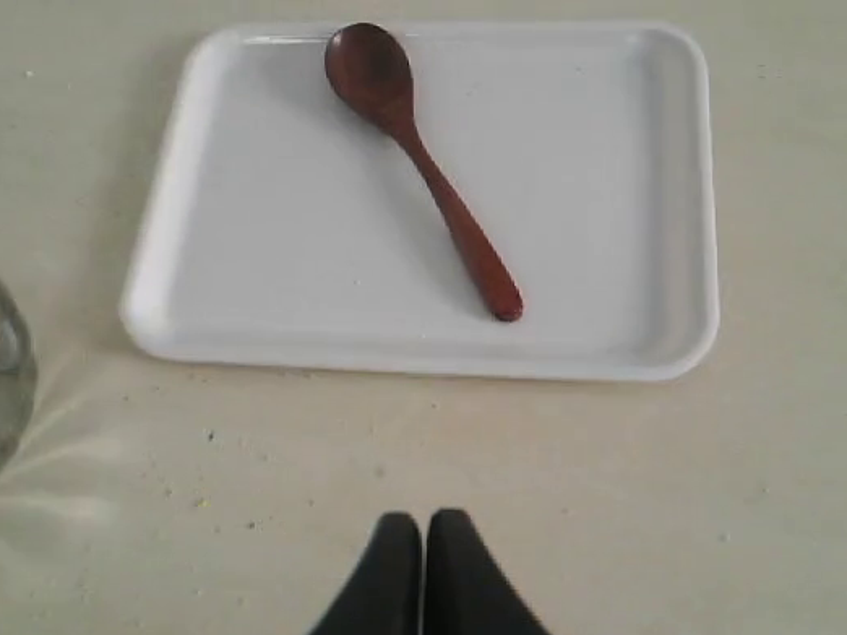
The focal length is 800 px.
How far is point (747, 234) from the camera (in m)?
0.36
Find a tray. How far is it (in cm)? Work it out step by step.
Position in the image: (296, 247)
Endpoints: (150, 201), (711, 201)
Apparent size = 711 - 150 = 561 px
Physical size ≈ 26.7 cm
Depth = focal length * physical size / apparent size = 800 * 26.7 / 561 = 38.1 cm
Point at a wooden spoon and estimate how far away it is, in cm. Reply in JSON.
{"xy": [364, 60], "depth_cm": 40.9}
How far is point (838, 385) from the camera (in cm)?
33.1
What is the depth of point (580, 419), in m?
0.34
